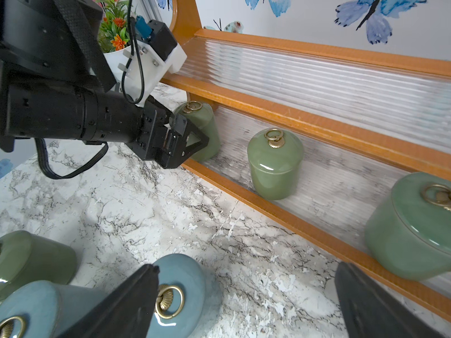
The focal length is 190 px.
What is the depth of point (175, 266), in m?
0.193
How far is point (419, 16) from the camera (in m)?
0.306
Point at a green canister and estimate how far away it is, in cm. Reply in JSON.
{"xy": [275, 147], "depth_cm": 23.8}
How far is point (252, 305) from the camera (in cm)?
23.6
